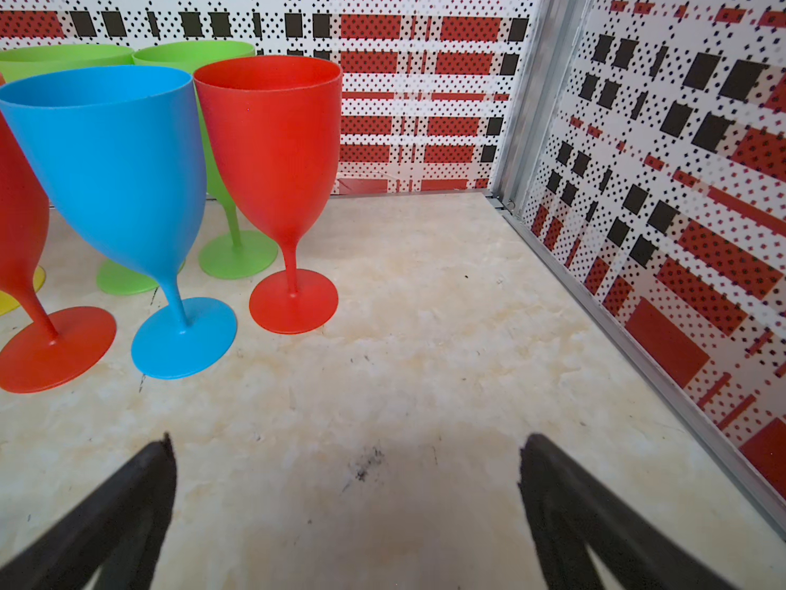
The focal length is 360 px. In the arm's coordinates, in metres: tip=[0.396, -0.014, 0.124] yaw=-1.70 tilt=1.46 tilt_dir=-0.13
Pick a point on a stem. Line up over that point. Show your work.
Stem: at (290, 247)
Spot straight below the gripper: below the image
Gap right in the image ≈ -0.038 m
Gap up in the image ≈ 0.175 m
Image right, in the arm's axes = (cos(yaw), sin(yaw)) = (cos(-1.70), sin(-1.70)) = (-0.129, -0.992)
Image up, in the arm's axes = (-sin(yaw), cos(yaw)) = (0.992, -0.129)
Move = gap right × image right + gap up × image up = -0.038 × (-0.129, -0.992) + 0.175 × (0.992, -0.129) = (0.179, 0.015) m
New position = tip + move = (0.396, -0.014) + (0.179, 0.015) = (0.575, 0.001) m
Distance to move = √(0.179² + 0.015²) = 0.180 m
Lined up already (within 0.02 m)? 0.180 ≥ 0.02, so no
